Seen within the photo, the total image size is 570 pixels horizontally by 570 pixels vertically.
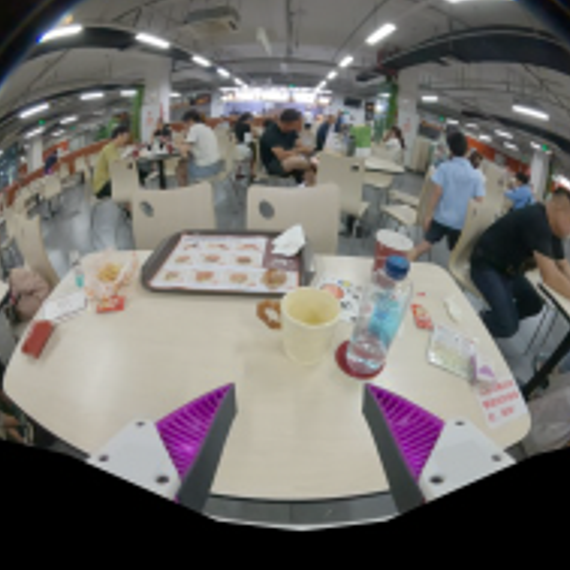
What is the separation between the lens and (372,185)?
8.892ft

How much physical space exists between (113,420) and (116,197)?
2333 millimetres

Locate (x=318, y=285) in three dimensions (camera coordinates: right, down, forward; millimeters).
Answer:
(77, 0, 612)

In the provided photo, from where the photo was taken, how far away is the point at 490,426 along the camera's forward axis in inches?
11.77

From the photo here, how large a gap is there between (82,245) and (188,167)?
1.546 metres

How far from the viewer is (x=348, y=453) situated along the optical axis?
11.92 inches

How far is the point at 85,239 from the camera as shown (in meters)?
2.457

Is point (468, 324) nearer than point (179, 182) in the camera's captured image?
Yes

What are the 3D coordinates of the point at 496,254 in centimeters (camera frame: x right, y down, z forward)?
(106.3, -16.3, 100.8)

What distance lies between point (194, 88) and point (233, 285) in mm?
7803

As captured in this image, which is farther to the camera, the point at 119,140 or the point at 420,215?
the point at 119,140

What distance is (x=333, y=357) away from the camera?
1.464ft

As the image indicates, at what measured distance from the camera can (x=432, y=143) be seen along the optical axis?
521.8cm

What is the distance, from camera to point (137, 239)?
92.8 centimetres

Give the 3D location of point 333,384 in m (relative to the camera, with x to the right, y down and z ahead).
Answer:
(0.076, 0.161, 0.400)

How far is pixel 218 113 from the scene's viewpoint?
19.827ft

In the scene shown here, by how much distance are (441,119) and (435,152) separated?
47.80 inches

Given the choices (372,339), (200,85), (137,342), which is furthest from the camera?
(200,85)

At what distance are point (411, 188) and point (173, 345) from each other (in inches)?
203.62

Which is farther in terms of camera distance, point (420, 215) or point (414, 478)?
point (420, 215)

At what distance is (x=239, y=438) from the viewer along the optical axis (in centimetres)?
32.0

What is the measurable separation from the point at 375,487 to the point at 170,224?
1.000 metres

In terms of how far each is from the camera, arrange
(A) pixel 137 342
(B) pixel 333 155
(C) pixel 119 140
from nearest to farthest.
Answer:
(A) pixel 137 342, (B) pixel 333 155, (C) pixel 119 140
